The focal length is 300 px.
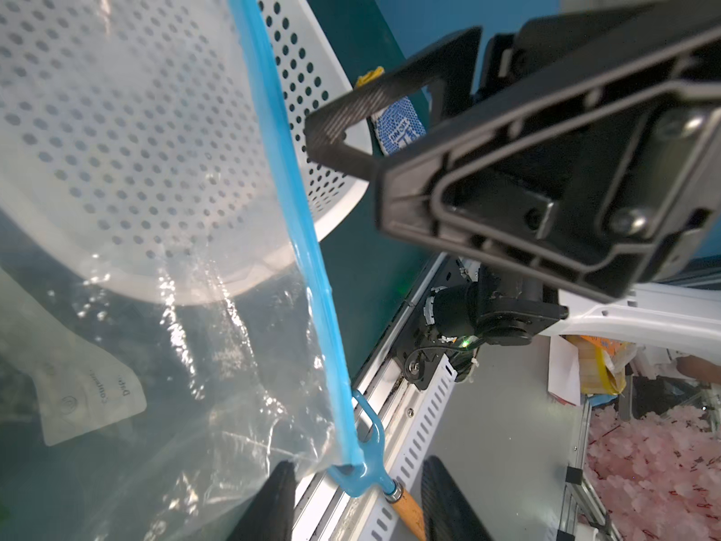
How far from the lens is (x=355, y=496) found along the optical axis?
264mm

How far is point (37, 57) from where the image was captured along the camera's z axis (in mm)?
201

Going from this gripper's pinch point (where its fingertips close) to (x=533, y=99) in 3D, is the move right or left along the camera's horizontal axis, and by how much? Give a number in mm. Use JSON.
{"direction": "right", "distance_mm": 40}

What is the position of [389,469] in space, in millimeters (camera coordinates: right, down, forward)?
(31, 204, 318)

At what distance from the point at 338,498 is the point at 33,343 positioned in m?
0.26

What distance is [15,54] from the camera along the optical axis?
0.20 m

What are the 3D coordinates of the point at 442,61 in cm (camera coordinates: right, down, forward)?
(3.4, -8.1, 13.4)

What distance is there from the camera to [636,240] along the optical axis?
8.4 cm

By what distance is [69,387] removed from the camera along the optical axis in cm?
18.1

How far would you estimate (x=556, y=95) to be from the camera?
0.236 feet

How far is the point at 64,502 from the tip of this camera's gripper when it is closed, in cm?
20.4

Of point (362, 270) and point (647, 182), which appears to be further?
point (362, 270)

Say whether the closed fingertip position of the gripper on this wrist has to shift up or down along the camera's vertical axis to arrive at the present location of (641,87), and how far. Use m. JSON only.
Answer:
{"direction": "up", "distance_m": 0.097}

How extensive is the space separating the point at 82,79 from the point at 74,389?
0.19 m

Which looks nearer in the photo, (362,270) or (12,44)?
(12,44)

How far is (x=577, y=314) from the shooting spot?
0.31 m

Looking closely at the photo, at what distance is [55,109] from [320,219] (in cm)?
17.7

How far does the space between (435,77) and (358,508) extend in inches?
13.09

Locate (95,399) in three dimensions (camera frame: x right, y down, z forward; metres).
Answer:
(-0.171, 0.077, 0.187)

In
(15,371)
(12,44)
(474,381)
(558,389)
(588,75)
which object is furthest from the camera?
(558,389)

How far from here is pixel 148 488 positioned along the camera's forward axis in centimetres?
19.3

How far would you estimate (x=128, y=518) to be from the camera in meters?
0.18

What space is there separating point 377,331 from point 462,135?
297 millimetres

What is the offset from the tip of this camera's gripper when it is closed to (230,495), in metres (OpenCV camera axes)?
(-0.100, 0.104, 0.129)

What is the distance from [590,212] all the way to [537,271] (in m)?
0.02

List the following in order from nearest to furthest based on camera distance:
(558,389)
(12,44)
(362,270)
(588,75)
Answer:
1. (588,75)
2. (12,44)
3. (362,270)
4. (558,389)

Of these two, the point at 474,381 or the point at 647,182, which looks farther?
the point at 474,381
